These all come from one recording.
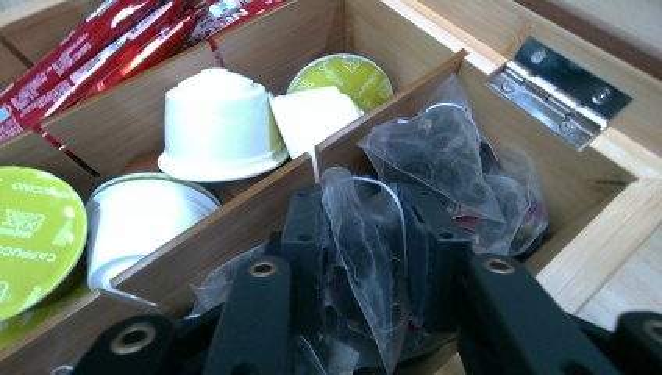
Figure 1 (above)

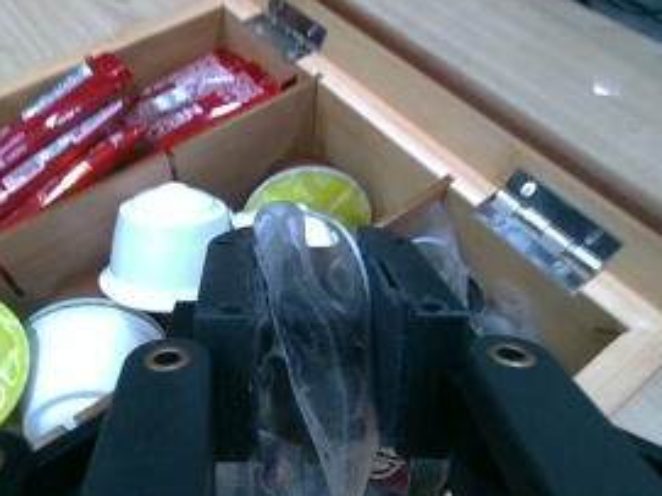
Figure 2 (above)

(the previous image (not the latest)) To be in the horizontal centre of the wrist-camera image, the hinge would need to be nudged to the left.
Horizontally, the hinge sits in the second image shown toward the right.
